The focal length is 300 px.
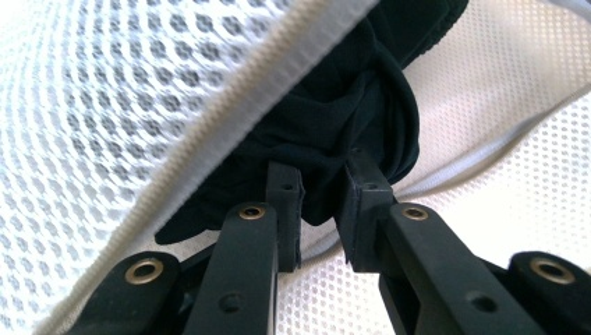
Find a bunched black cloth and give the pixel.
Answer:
(335,105)

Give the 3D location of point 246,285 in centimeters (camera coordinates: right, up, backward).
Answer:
(-0.9, -2.1, -5.3)

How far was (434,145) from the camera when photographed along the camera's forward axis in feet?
0.566

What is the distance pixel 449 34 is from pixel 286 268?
20.7cm

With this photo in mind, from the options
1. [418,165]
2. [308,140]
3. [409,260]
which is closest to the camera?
[409,260]

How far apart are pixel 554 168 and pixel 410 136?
141 millimetres

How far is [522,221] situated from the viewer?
0.556 ft

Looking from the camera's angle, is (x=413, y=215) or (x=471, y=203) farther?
(x=471, y=203)

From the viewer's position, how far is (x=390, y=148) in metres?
0.111

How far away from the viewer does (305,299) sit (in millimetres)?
130

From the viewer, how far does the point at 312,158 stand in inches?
3.61

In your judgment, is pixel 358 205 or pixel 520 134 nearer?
pixel 358 205

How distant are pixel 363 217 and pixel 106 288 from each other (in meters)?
0.059

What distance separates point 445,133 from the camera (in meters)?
0.178

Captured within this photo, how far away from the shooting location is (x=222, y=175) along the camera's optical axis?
0.330 ft

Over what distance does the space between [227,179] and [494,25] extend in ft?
0.775

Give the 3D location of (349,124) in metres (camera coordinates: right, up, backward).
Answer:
(0.017, 0.013, -0.092)

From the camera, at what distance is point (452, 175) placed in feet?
0.554
